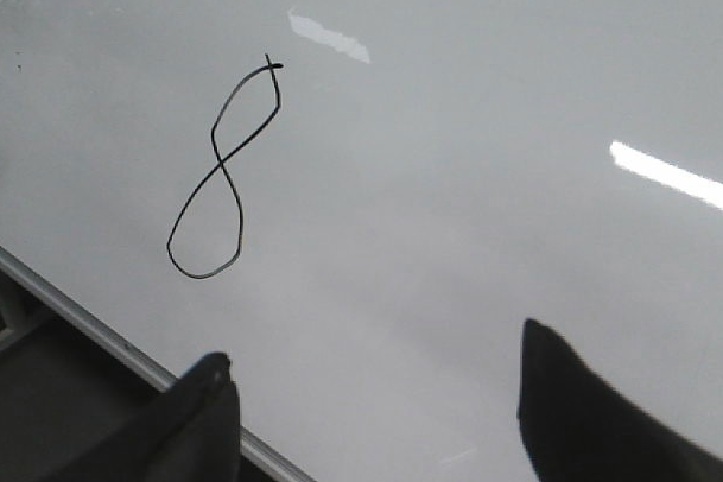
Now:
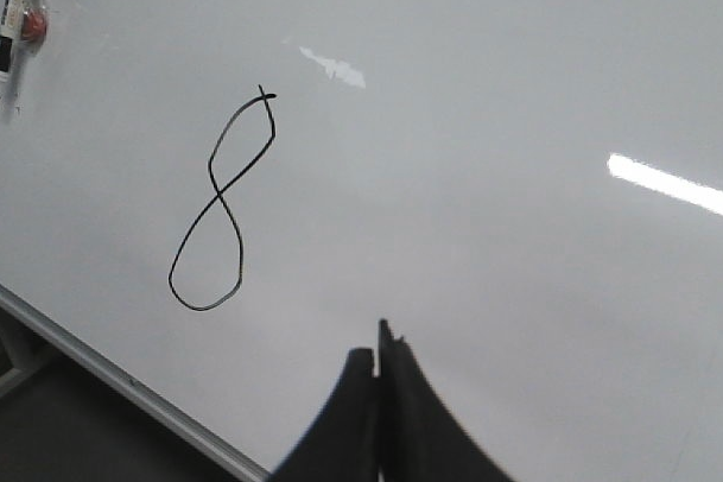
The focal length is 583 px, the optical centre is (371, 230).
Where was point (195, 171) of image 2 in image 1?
[197, 139]
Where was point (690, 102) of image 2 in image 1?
[696, 94]
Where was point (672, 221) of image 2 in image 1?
[671, 211]
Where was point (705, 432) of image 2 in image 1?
[689, 417]
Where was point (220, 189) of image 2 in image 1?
[222, 158]
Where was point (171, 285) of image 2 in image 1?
[169, 252]
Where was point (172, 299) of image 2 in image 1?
[170, 266]
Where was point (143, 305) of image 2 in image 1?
[139, 270]
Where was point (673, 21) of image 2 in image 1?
[685, 12]
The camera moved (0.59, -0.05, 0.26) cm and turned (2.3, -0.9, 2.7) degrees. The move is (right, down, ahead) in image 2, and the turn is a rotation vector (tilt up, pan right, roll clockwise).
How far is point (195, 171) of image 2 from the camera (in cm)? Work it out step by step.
In image 1: (197, 139)
Lens distortion: small
With the camera's turn undone = (197, 139) rotated by (-2.3, 0.9, -2.7) degrees = (204, 171)
Shift in x = 204 - 195 = 9 px, too small to triangulate
Depth ≈ 44.2 cm
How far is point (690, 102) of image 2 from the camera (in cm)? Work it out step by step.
In image 1: (696, 94)
Lens distortion: small
With the camera's turn undone = (696, 94) rotated by (-2.3, 0.9, -2.7) degrees = (699, 102)
Shift in x = 699 - 690 = 9 px, too small to triangulate
Depth ≈ 30.4 cm
